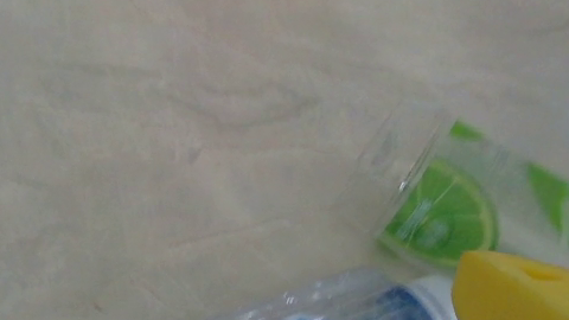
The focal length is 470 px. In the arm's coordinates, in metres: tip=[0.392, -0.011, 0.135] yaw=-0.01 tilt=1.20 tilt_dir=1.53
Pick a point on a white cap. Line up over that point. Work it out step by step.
White cap: at (445, 319)
Spot straight below the gripper: below the picture
Offset right in the picture: about 0.085 m
Offset up in the picture: about 0.017 m
Picture right, in the arm's axes = (cos(yaw), sin(yaw)) = (cos(-0.01), sin(-0.01)) = (1.000, -0.010)
Picture up, in the arm's axes = (-sin(yaw), cos(yaw)) = (0.010, 1.000)
Move = offset right * picture right + offset up * picture up = 0.085 * (1.000, -0.010) + 0.017 * (0.010, 1.000) = (0.085, 0.016) m
Goal = tip + move = (0.392, -0.011) + (0.085, 0.016) = (0.477, 0.005) m
Distance to move = sqrt(0.085^2 + 0.016^2) = 0.086 m
Lined up to begin with (within 0.02 m)? 0.086 >= 0.02, so no
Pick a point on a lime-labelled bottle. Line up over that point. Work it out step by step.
Lime-labelled bottle: at (460, 202)
Spot straight below the gripper: below the picture
Offset right in the picture: about 0.097 m
Offset up in the picture: about 0.055 m
Picture right, in the arm's axes = (cos(yaw), sin(yaw)) = (cos(-0.01), sin(-0.01)) = (1.000, -0.010)
Picture up, in the arm's axes = (-sin(yaw), cos(yaw)) = (0.010, 1.000)
Move = offset right * picture right + offset up * picture up = 0.097 * (1.000, -0.010) + 0.055 * (0.010, 1.000) = (0.098, 0.054) m
Goal = tip + move = (0.392, -0.011) + (0.098, 0.054) = (0.490, 0.043) m
Distance to move = sqrt(0.098^2 + 0.054^2) = 0.112 m
Lined up to begin with (within 0.02 m)? 0.112 >= 0.02, so no
